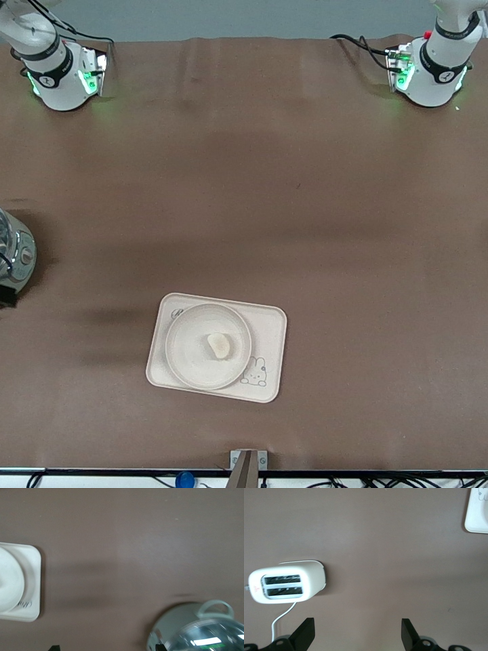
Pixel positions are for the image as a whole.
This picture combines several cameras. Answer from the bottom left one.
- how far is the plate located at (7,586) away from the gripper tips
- 17.5 inches.
